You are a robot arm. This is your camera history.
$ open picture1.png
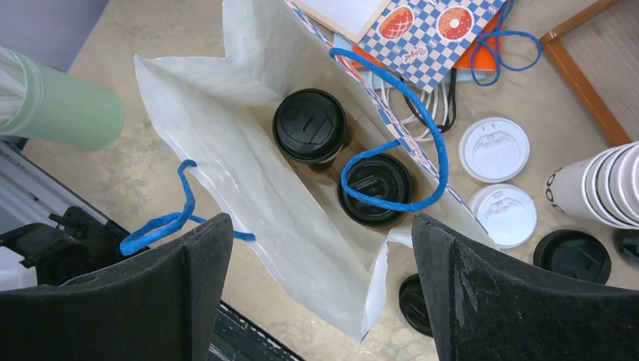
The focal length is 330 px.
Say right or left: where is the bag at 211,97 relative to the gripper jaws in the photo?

Left

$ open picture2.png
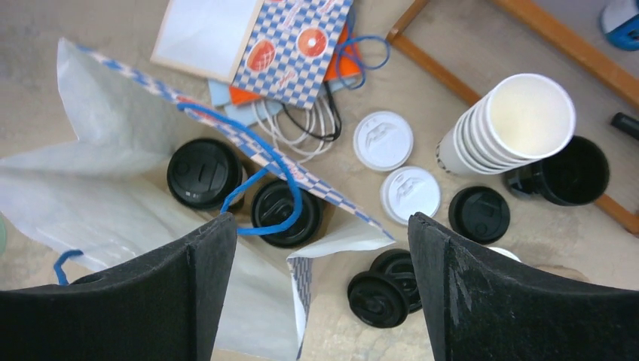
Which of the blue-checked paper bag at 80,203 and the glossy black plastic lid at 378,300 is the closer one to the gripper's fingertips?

The blue-checked paper bag

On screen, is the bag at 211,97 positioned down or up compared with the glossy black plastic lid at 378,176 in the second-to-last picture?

Up

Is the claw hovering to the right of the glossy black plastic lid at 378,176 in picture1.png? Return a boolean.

False

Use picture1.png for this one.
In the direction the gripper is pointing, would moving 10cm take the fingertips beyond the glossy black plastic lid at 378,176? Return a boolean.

False

